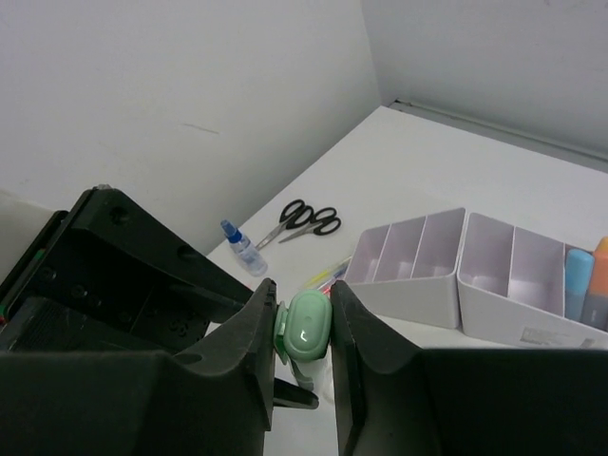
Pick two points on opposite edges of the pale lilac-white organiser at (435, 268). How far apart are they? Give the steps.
True size: about 14.3 cm
Edge pixels: (470, 335), (498, 221)
Size in pixels = sqrt((498 - 470)^2 + (335 - 221)^2) = 117 px
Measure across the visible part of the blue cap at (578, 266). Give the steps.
True size: about 4.5 cm
Edge pixels: (572, 293), (582, 251)
Size in pixels = sqrt((582 - 572)^2 + (293 - 251)^2) = 43 px
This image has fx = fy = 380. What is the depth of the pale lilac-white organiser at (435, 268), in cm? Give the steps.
Distance = focal length * true size / size in pixels = 380 * 14.3 / 117 = 46.4 cm
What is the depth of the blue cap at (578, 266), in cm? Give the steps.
Distance = focal length * true size / size in pixels = 380 * 4.5 / 43 = 39.8 cm
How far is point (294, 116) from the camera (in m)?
0.811
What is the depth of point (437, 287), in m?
0.400
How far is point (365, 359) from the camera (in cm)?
7.2
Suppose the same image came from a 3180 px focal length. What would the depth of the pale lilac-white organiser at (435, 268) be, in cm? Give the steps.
Distance = focal length * true size / size in pixels = 3180 * 14.3 / 117 = 388.7 cm
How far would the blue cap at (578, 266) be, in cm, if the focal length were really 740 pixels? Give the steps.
Distance = focal length * true size / size in pixels = 740 * 4.5 / 43 = 77.4 cm
